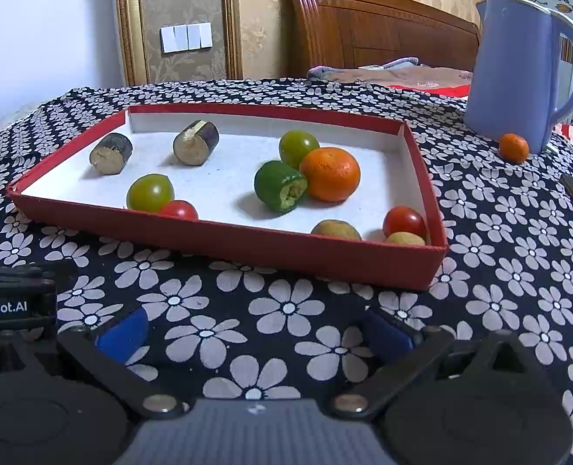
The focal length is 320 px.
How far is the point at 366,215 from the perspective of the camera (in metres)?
0.231

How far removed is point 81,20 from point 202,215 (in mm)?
1030

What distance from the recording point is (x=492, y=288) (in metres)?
0.172

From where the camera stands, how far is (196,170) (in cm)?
27.8

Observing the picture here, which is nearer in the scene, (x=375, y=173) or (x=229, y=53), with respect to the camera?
(x=375, y=173)

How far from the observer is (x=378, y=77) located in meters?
1.094

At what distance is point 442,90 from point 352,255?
1356mm

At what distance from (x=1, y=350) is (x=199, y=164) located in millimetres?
249

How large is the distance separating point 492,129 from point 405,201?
0.304 meters

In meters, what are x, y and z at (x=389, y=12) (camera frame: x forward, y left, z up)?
(1.282, -0.535, 1.076)

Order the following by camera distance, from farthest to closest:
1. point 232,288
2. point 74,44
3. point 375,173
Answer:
1. point 74,44
2. point 375,173
3. point 232,288

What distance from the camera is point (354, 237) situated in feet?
0.583

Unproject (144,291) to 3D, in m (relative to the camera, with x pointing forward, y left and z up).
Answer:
(0.171, 0.081, -0.034)

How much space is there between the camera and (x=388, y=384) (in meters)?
0.064

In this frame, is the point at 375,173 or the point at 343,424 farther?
the point at 375,173

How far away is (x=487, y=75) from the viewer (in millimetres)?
385

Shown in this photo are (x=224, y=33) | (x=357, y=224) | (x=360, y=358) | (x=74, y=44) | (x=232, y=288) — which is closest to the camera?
(x=360, y=358)

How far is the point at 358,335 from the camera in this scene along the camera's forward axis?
0.484ft

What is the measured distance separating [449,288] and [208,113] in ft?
0.952

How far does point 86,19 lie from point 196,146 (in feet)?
3.129

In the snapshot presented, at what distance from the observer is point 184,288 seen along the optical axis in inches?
6.89

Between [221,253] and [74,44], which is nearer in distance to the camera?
[221,253]

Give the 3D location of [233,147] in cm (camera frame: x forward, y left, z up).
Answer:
(31.3, 5.2, 8.4)
